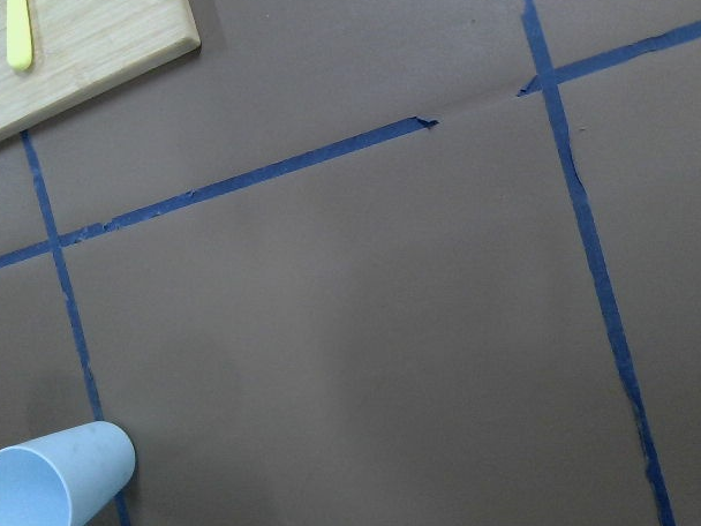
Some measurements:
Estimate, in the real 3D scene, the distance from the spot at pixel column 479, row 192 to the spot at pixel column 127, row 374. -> 30.6 cm
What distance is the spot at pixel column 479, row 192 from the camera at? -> 35.1 cm
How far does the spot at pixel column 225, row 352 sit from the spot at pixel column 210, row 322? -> 2.5 cm
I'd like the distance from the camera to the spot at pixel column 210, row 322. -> 40.6 cm
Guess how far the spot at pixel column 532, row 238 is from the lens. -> 34.4 cm
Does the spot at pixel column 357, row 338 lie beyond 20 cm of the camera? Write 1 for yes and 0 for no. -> 1
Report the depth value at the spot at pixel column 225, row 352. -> 40.5 cm
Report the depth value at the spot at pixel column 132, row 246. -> 42.0 cm
